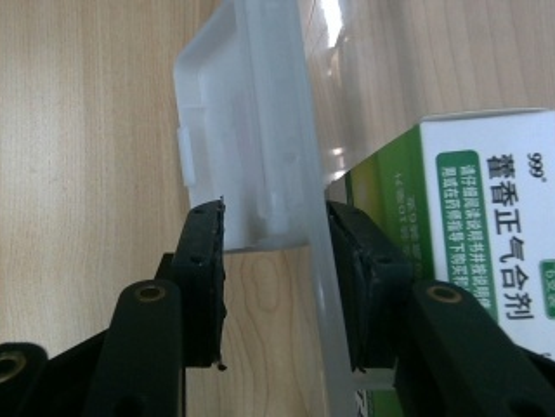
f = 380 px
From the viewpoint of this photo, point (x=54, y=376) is 5.7 cm away.
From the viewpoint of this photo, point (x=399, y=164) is 9.9 cm away.
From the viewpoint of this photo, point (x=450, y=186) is 8.5 cm away.
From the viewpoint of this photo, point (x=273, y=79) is 8.2 cm away.
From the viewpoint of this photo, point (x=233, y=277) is 17.0 cm away.
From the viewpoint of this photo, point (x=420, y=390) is 6.4 cm away.
